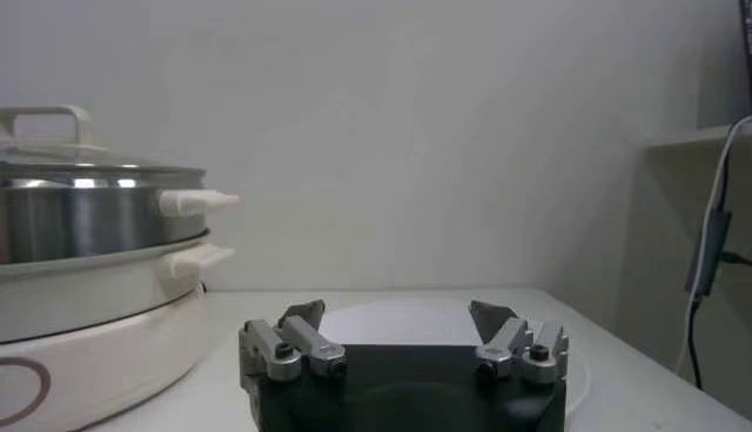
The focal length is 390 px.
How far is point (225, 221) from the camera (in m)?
0.717
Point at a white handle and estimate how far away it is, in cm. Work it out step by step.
Position in the image: (192, 201)
Opposite edges: (159, 204), (237, 201)
Size in the image = √((237 − 159)² + (204 − 201)²) = 78 px
True size ≈ 7.6 cm
Distance from the camera = focal length × true size ÷ size in the image = 390 × 7.6 ÷ 78 = 38.0 cm
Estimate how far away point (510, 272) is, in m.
0.757
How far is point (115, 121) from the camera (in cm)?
69.2
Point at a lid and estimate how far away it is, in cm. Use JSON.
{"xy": [74, 157], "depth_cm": 31.9}
